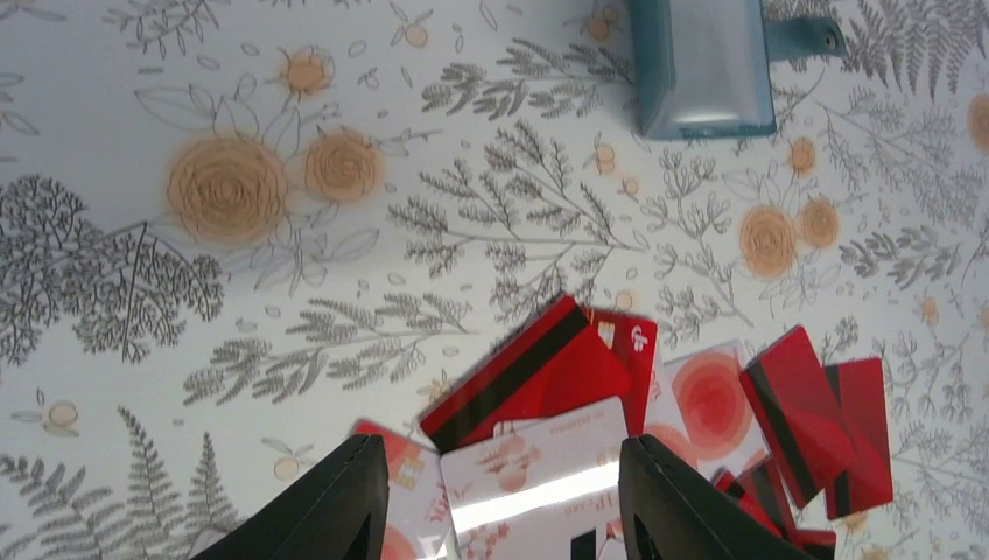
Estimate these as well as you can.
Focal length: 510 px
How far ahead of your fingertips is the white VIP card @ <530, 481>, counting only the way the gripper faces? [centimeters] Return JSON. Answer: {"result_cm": 8.6}
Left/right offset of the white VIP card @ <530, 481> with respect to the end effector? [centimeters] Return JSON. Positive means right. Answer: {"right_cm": 1.1}
